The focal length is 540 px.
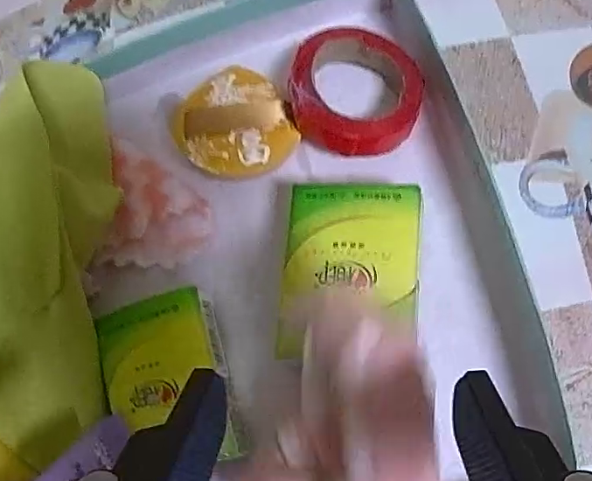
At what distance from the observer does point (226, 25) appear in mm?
230

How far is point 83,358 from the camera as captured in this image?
0.188 metres

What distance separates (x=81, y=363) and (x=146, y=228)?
2.44 inches

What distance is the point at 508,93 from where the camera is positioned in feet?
0.692

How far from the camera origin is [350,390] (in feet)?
0.462

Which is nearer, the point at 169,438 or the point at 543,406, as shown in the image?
the point at 169,438

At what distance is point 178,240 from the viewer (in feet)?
0.712

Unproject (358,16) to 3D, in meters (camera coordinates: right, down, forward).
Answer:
(0.028, -0.105, 0.235)

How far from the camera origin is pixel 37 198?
0.181 m

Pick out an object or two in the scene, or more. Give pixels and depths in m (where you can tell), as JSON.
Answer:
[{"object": "yellow lidded cup", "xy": [233, 130], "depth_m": 0.211}, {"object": "blurred pink cloth", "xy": [359, 463], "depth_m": 0.138}, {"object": "red tape roll", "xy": [355, 104]}]

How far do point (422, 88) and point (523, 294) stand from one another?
0.095 metres

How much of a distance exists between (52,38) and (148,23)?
7.2 cm

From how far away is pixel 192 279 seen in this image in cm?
21.9

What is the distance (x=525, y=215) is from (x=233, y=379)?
130 mm

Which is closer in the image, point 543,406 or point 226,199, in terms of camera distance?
point 543,406

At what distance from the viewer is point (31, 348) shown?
188 mm

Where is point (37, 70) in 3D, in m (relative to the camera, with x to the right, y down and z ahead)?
(-0.104, -0.067, 0.189)

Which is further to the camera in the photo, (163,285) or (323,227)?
(163,285)
